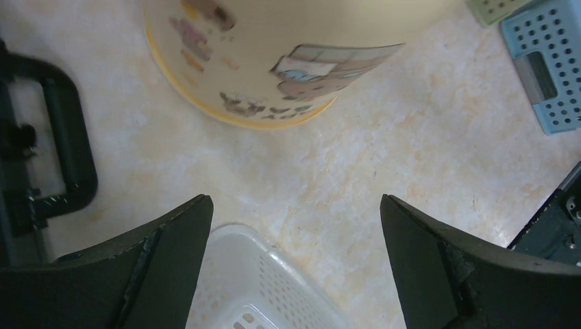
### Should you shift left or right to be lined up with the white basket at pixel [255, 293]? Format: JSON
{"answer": "left"}

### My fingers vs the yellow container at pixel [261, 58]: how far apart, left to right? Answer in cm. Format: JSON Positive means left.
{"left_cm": 1.9}

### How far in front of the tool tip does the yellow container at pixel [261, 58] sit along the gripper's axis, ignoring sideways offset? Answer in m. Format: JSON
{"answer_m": 0.070}

